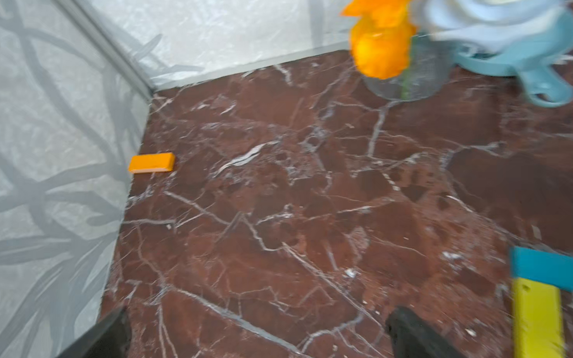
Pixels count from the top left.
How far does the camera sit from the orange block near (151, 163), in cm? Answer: 44.9 centimeters.
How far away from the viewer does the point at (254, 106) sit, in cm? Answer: 47.0 centimeters.
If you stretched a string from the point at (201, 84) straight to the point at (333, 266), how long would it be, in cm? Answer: 41.5 centimeters.
